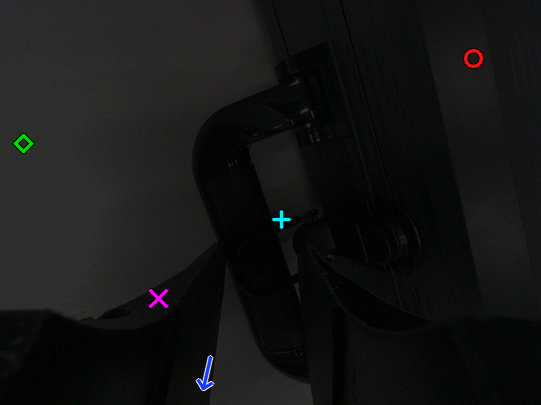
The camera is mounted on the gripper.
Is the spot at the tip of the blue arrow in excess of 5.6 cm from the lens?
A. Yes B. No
A.
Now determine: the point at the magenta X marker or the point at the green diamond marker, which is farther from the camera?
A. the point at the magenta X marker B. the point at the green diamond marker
B.
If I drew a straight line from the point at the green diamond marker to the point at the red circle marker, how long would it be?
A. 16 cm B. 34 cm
A.
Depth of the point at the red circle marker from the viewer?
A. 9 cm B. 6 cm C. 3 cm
A.
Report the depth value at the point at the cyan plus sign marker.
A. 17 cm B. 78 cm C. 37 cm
A.
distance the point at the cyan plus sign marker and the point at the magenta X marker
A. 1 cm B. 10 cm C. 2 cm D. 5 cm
B.
